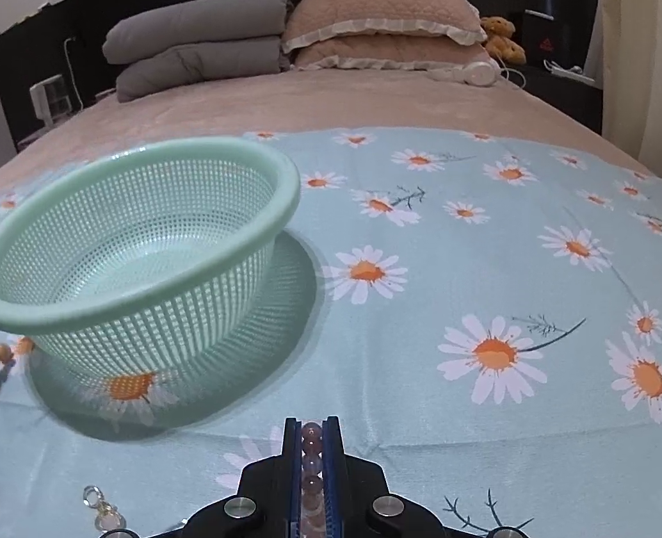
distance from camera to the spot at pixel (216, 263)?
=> 152 mm.
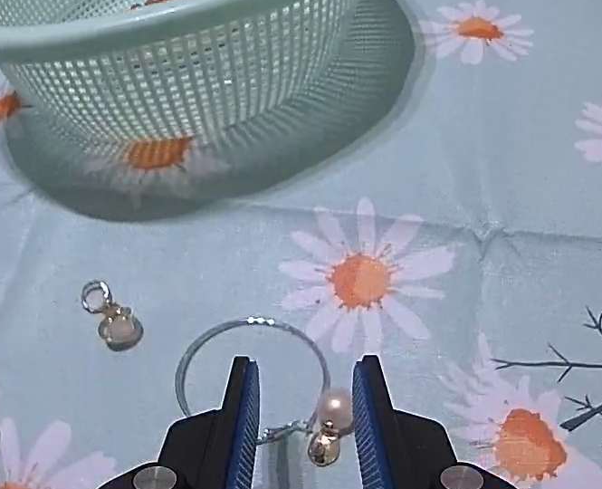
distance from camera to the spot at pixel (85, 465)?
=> 145 mm.
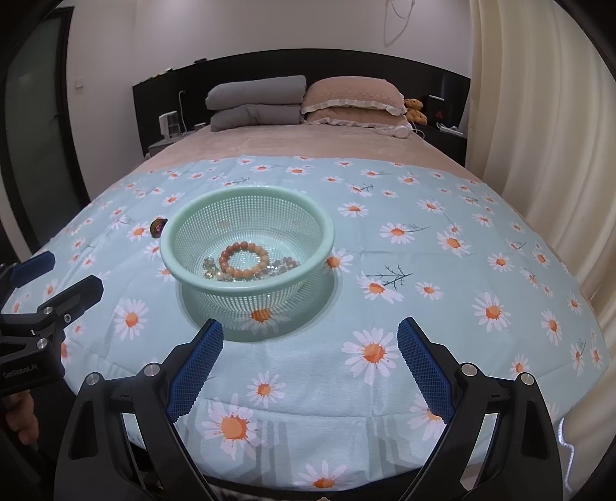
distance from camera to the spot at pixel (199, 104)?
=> 1536 mm.
